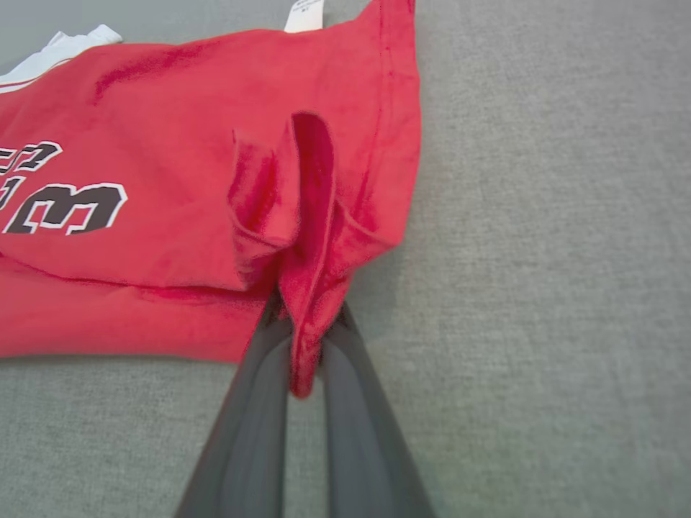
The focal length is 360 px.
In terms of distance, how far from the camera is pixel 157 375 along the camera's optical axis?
0.13m

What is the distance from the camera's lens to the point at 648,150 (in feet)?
0.46

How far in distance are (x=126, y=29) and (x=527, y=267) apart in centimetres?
37.8

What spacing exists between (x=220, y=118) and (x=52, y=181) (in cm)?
10.4

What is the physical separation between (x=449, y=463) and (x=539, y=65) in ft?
0.57

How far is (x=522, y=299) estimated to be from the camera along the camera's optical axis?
4.76 inches

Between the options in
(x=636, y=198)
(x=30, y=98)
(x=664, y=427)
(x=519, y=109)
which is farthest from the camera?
(x=30, y=98)

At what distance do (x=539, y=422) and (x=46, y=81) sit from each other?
1.049ft

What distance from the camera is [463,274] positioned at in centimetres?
12.7

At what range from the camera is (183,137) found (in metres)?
0.17

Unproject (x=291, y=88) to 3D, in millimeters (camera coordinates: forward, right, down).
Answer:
(173, -28, -86)

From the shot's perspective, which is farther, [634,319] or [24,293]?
[24,293]

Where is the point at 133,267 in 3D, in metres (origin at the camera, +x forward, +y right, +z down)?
(0.136, -0.088, 0.003)

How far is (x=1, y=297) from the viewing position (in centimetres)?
14.2

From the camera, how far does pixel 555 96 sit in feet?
0.52

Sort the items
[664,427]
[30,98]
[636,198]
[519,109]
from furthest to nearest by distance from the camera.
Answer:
[30,98] → [519,109] → [636,198] → [664,427]

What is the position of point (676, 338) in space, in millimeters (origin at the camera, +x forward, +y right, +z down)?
(108, 97, 23)

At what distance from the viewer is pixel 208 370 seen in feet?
0.41

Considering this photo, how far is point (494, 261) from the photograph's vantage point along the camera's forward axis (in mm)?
128

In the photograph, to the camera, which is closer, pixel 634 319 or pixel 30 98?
pixel 634 319

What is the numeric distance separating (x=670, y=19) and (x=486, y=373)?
203 millimetres

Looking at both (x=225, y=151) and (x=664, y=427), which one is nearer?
(x=664, y=427)

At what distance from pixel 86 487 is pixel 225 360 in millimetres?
67
